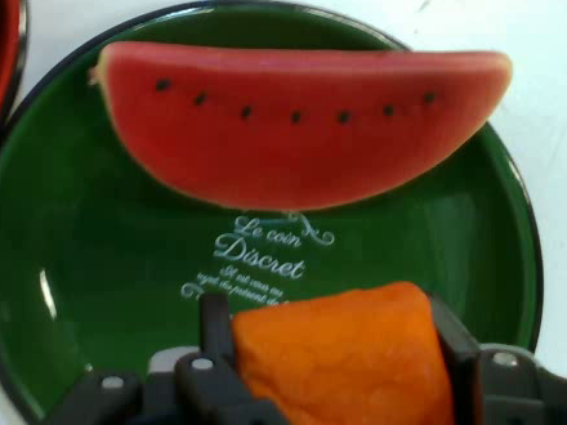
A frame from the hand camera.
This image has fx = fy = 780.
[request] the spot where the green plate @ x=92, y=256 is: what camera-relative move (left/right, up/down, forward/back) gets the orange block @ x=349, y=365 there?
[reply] 6.9 cm to the left, 0.7 cm up and 17.9 cm forward
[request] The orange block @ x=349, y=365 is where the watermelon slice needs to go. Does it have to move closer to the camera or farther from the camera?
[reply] closer
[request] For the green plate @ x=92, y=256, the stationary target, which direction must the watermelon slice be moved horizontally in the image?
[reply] left
